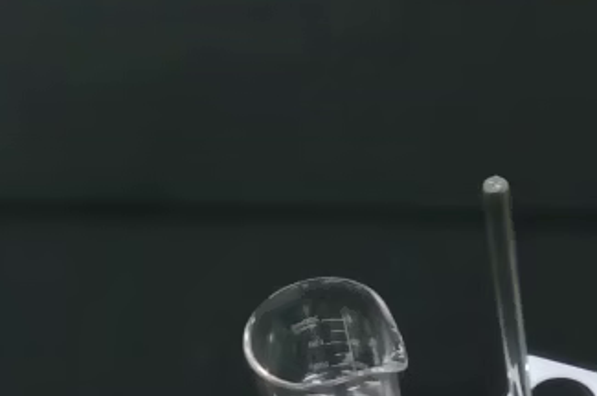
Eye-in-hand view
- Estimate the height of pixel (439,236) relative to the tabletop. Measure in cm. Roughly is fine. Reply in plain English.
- It's 0 centimetres up.
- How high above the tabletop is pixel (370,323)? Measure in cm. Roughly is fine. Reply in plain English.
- Its height is 8 centimetres.
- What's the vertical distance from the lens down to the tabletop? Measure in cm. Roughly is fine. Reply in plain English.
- The camera is at 48 centimetres.
